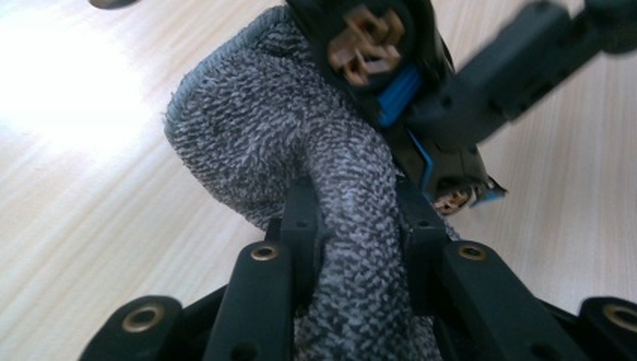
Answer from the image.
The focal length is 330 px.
Camera distance of point <379, 100> (millimeters)? -> As far as I can tell, point <379, 100> is 94 millimetres from the camera.
Point <480, 110> — depth (millimeters)? -> From the viewpoint of this photo, point <480, 110> is 87 millimetres away.
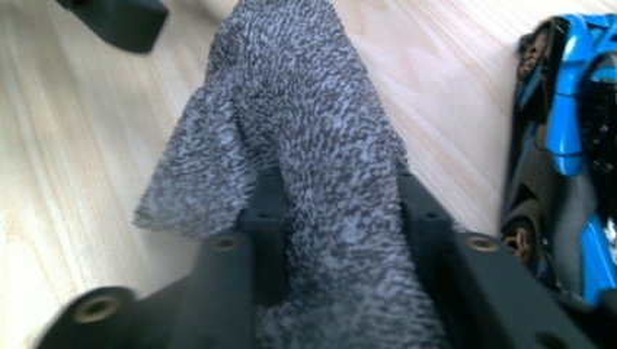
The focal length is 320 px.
Camera distance of point <88, 176> (millimeters)? -> As far as I can tell, point <88, 176> is 124 millimetres from the camera.
Point <379, 47> — depth (millimeters)? -> From the viewpoint of this photo, point <379, 47> is 152 millimetres away.
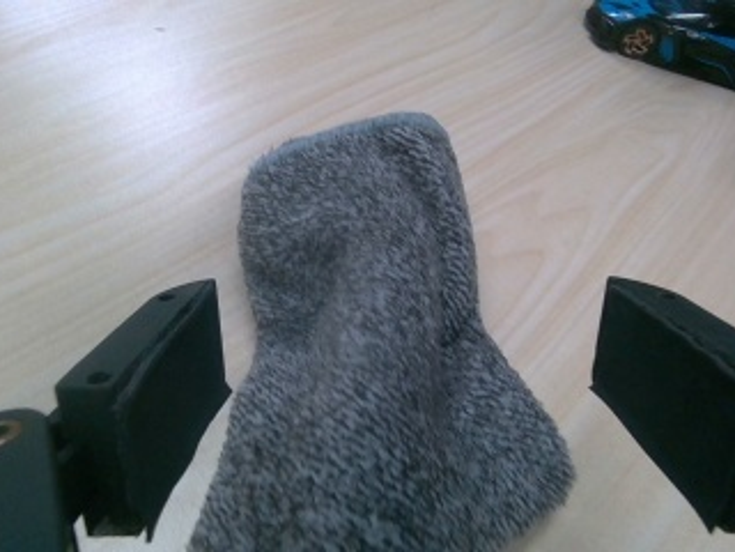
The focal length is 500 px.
Camera distance of point <180, 180> (millimeters)? -> As far as I can tell, point <180, 180> is 210 millimetres from the camera.
Point <145, 201> — depth (millimeters)? -> From the viewpoint of this photo, point <145, 201> is 202 millimetres away.
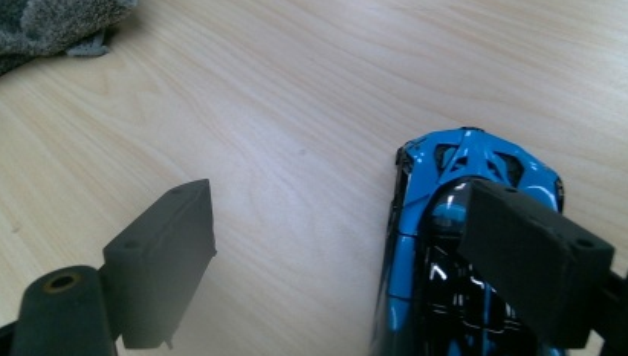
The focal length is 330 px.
Camera distance of point <155, 162> (millimeters)? -> As far as I can tell, point <155, 162> is 189 millimetres from the camera.
Point <301, 249> — depth (millimeters)? -> From the viewpoint of this photo, point <301, 249> is 160 millimetres away.
